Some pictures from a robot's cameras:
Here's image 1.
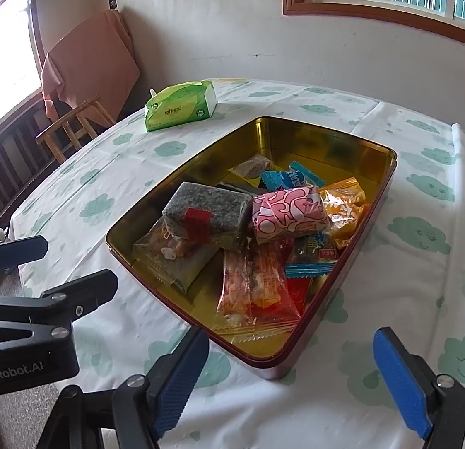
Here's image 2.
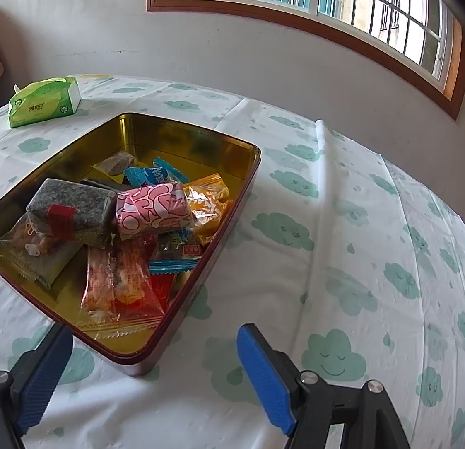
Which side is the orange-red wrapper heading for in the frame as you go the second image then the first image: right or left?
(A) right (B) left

A

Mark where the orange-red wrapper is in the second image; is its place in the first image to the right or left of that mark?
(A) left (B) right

B

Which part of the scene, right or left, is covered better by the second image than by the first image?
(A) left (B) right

B

